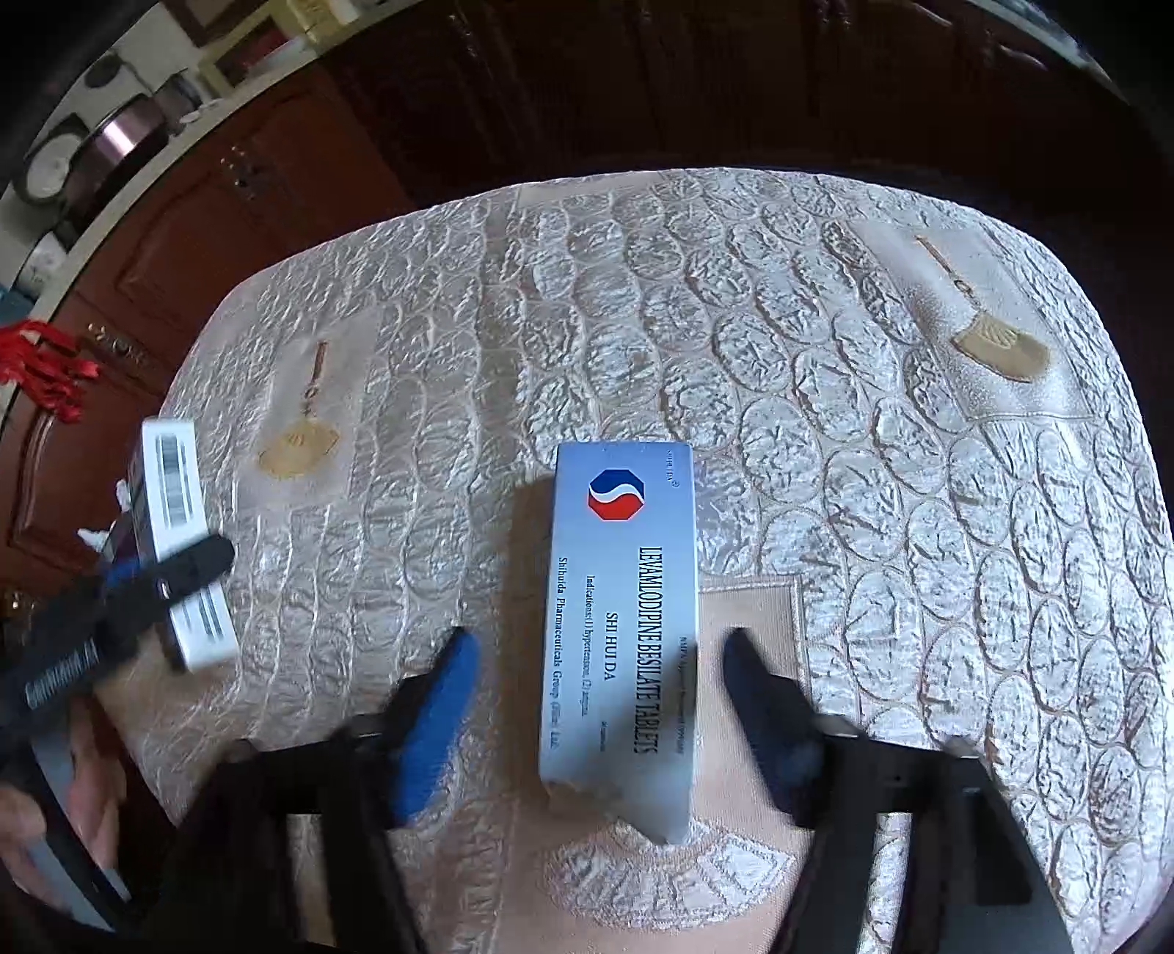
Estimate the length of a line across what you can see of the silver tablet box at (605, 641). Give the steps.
Actual size ≈ 4.1 cm
Opposite edges: (544, 641), (696, 643)
Apparent size = √((696 − 544)² + (643 − 641)²) = 152 px
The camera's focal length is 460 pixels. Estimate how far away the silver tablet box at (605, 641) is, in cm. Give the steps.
Distance = focal length × actual size / apparent size = 460 × 4.1 / 152 = 12.4 cm
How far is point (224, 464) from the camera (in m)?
0.24
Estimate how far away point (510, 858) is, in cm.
11.9
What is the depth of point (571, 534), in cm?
13.1
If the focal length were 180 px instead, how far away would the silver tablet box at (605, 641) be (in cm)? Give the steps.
Distance = focal length × actual size / apparent size = 180 × 4.1 / 152 = 4.9 cm
